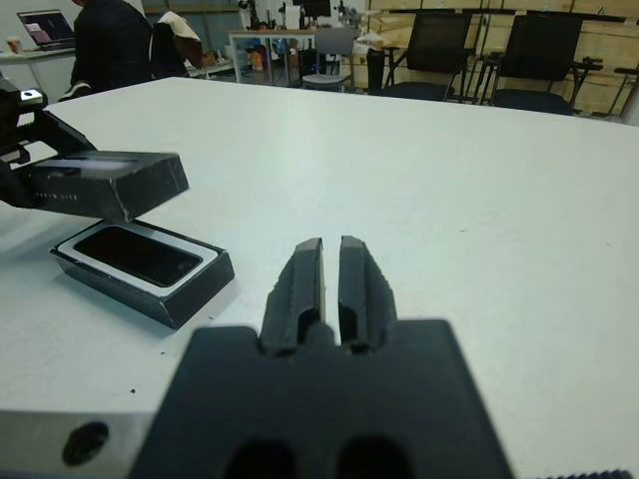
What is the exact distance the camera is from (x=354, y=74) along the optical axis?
255.2 cm

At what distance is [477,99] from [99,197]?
2.767 meters

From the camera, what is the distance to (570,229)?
23.2cm

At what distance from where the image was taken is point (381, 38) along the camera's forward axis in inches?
96.16

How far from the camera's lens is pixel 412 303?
0.577 feet

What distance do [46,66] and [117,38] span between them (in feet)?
3.130

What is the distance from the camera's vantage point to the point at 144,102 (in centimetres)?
57.9

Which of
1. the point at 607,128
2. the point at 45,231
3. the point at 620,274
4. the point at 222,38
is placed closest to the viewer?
the point at 620,274

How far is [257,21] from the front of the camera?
3.147m

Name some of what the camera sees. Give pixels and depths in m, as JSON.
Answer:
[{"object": "box", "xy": [190, 289], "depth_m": 0.163}, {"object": "person", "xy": [109, 45], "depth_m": 1.396}]

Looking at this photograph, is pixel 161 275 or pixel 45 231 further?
pixel 45 231

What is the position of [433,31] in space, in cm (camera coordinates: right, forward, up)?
(75.7, 213.6, 163.5)

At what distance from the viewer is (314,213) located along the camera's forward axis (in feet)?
0.841

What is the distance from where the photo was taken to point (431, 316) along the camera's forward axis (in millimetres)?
169

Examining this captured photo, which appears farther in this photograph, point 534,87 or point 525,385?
point 534,87

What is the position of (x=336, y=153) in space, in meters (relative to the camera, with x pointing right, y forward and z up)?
(0.009, 0.360, 0.125)

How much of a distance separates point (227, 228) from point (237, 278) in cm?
6.3

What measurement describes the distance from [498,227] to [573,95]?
261.6 centimetres
